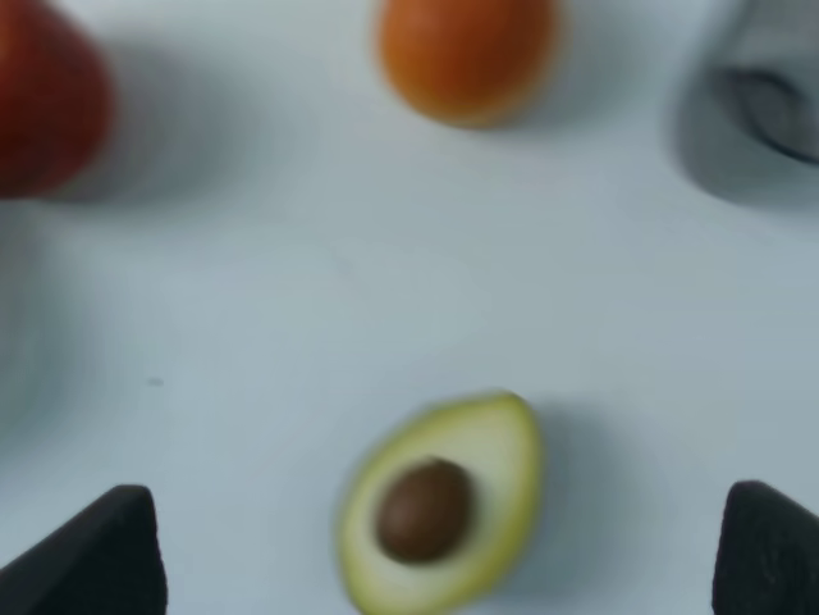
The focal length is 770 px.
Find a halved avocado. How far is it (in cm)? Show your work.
Pixel: (440, 505)
Edges: (344, 503), (538, 503)
Size in the image = 538 - 344 = 194 px
Actual size ≈ 6.9 cm
Depth = focal length · actual size / size in the image = 770 · 6.9 / 194 = 27.4 cm
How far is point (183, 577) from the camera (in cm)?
31.6
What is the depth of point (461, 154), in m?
0.302
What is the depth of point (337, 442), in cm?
30.9
